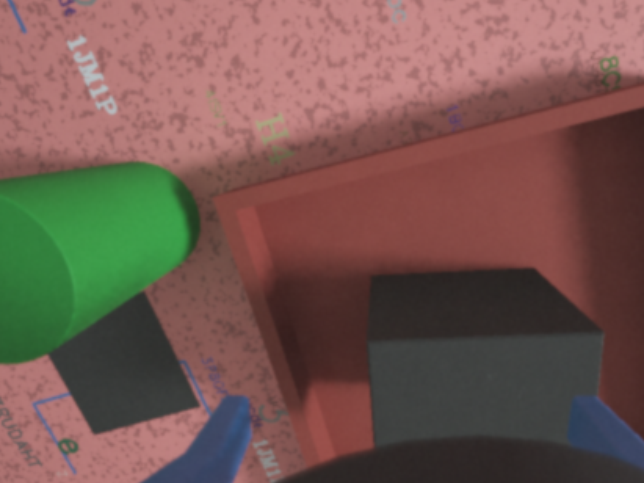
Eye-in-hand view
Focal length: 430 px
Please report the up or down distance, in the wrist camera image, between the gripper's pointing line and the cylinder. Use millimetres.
up 32 millimeters

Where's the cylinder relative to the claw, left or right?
left

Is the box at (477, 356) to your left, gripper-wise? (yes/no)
no

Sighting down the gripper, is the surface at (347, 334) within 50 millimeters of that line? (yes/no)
yes

